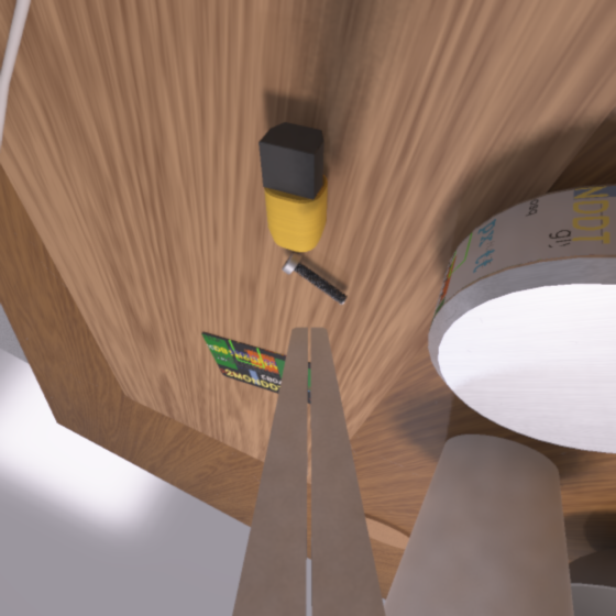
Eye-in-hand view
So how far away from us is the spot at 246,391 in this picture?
12.4 in
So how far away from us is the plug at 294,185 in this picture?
5.1 in
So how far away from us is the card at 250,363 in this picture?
10.8 in
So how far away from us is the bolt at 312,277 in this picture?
6.9 in
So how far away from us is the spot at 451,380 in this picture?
5.5 in
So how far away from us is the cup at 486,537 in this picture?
7.6 in
